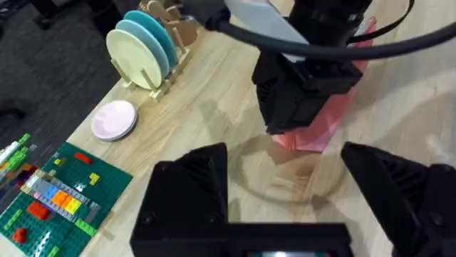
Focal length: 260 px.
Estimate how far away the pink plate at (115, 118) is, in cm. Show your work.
True size ≈ 7.9 cm
Opposite edges: (93, 131), (135, 110)
Size in pixels = √((135 − 93)² + (131 − 110)²) = 47 px
Depth = focal length × true size / size in pixels = 260 × 7.9 / 47 = 43.7 cm
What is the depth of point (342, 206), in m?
0.332
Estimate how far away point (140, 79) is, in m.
0.473
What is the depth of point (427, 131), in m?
0.364
